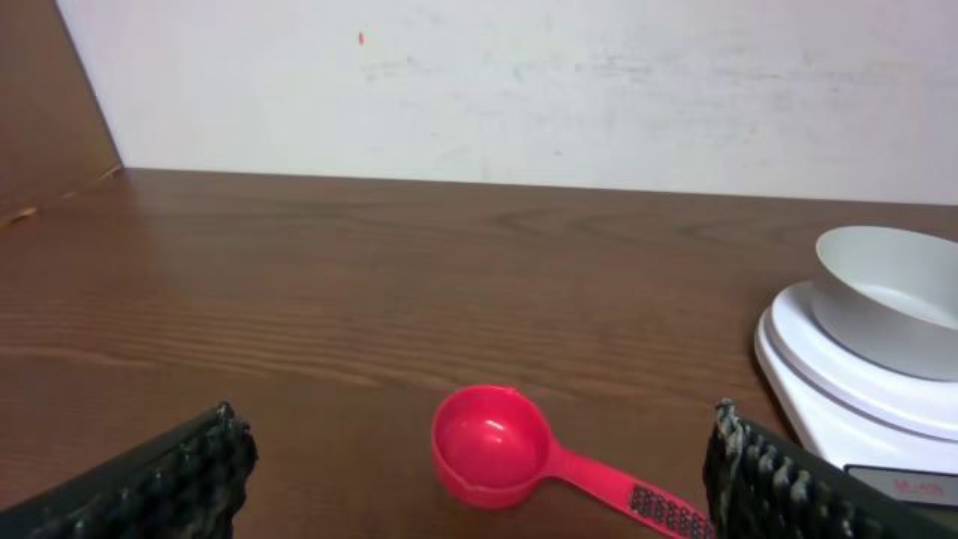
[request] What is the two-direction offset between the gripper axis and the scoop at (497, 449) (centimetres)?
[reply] It's 0.9 cm right and 14.5 cm down.
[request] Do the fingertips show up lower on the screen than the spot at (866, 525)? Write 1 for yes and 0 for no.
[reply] 0.
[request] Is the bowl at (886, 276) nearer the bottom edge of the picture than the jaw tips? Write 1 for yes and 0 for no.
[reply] 0.
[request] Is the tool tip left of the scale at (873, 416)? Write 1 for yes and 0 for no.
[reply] 1
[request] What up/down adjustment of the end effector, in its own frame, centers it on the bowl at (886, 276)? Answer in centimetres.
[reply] The gripper's vertical error to the bowl at (886, 276), expressed in its own frame, is 8.5 cm down.
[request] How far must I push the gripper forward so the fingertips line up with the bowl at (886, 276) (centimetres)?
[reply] It's 23.9 cm.
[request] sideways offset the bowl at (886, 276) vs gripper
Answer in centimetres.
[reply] That's 29.1 cm right.
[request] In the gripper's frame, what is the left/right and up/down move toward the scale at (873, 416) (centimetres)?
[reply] The gripper should go 22.2 cm right and 12.3 cm down.
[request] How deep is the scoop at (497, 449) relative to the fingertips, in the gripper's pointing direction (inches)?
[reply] About 5.3 in along the axis.
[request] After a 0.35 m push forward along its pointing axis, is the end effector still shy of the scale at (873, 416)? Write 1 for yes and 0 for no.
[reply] 0
